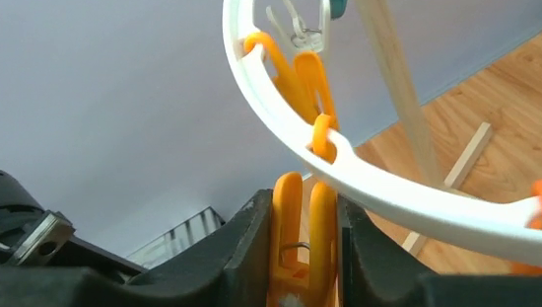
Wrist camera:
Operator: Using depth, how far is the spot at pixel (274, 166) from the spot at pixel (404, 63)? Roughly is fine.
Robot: approx 39 centimeters
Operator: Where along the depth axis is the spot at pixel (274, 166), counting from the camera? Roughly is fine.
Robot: About 72 centimeters.
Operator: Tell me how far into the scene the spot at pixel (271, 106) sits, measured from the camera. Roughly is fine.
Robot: I'd say 14 centimeters.
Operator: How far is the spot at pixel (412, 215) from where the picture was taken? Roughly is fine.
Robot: Looks like 10 centimeters.
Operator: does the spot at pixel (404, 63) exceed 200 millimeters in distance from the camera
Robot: Yes.
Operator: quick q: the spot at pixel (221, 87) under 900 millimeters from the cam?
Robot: Yes.
